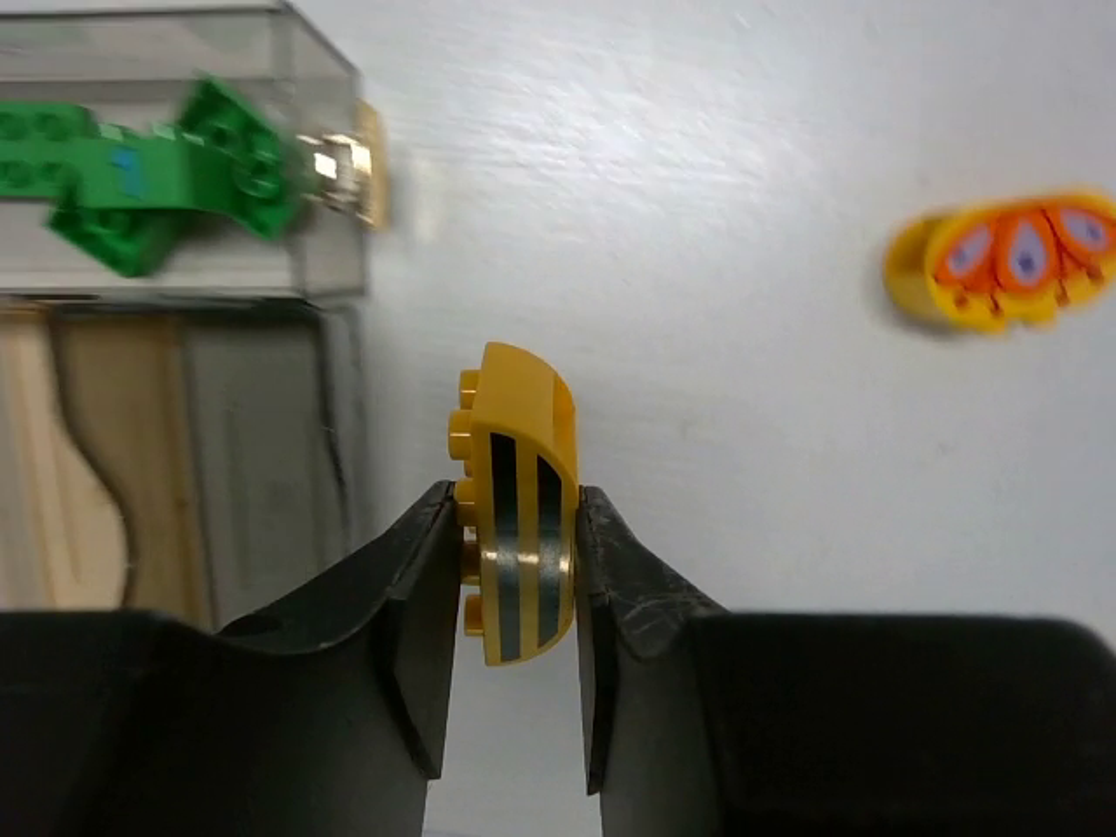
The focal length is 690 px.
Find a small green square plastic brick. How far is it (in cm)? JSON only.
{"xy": [40, 131], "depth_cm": 23.7}
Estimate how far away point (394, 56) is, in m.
0.239
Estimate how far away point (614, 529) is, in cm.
11.3
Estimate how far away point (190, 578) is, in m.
0.282
